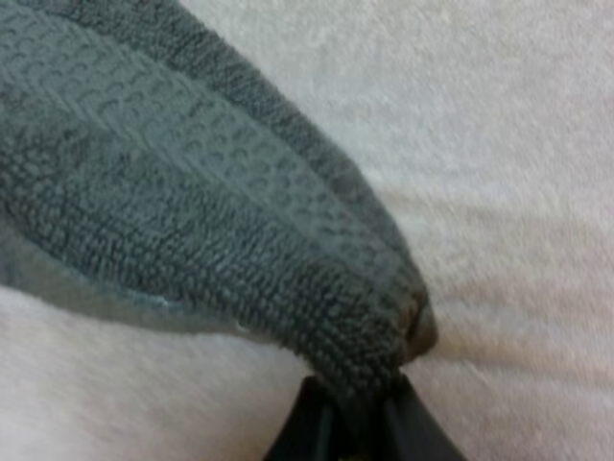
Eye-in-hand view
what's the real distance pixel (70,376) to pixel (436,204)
Around 21.7 centimeters

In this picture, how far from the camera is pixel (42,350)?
Around 30.8 centimeters

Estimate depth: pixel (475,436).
Around 30.7 centimeters

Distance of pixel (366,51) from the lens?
Around 34.6 centimeters

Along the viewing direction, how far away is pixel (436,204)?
Around 33.0 centimeters

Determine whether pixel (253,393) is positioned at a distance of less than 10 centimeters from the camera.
No

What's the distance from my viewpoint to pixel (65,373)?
Around 30.6 centimeters

